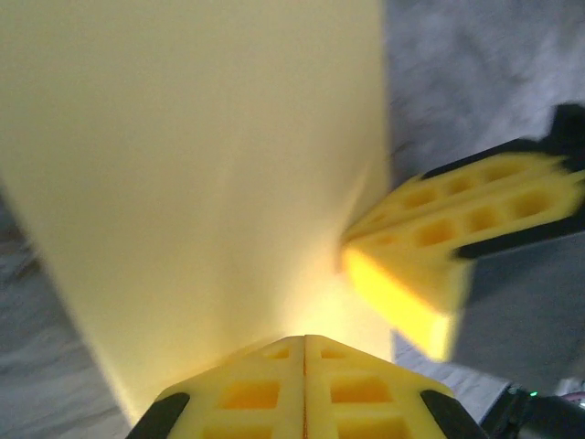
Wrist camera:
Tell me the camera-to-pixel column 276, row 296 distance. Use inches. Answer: 4.0 inches
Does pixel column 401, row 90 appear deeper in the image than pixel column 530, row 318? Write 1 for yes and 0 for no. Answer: 1
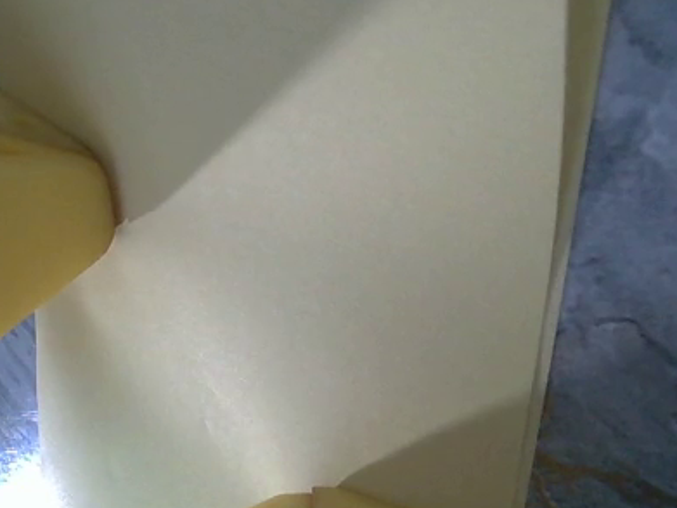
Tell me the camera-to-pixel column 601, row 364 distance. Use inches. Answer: 2.5 inches
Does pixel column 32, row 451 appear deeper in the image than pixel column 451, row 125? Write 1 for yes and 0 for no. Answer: 1
